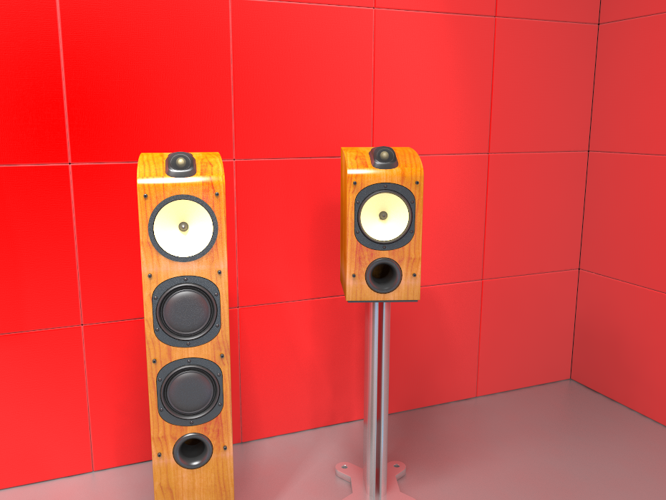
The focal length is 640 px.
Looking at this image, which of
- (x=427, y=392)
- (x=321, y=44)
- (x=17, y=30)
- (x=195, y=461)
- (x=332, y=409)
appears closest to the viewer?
(x=195, y=461)

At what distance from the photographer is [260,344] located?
221 centimetres

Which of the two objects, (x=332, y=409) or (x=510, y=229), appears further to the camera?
(x=510, y=229)

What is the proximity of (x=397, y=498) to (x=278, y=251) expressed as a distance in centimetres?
87

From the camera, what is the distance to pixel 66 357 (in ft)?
6.44

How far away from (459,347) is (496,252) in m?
0.41

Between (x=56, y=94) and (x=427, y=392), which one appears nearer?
(x=56, y=94)

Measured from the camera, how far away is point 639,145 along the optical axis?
2.41 meters

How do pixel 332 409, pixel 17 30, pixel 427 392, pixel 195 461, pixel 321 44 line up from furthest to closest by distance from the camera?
pixel 427 392
pixel 332 409
pixel 321 44
pixel 17 30
pixel 195 461

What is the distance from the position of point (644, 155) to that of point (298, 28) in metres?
1.37

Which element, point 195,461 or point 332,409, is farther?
point 332,409

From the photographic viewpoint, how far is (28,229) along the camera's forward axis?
185 centimetres

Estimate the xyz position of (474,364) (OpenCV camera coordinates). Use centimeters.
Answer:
(58, 47, 261)

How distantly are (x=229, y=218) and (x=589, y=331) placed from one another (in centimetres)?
162

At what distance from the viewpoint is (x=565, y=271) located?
2715 millimetres

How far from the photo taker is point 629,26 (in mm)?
2413

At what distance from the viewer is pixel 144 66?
1894 millimetres

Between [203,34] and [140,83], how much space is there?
0.82 feet

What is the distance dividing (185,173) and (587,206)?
72.4 inches

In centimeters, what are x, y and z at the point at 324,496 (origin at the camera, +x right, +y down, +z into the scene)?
(-3, 75, 195)

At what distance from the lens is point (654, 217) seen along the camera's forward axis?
2.38 m

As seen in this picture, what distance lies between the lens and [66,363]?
1.96 meters

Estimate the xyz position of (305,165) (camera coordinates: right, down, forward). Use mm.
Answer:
(-94, -287, 2159)
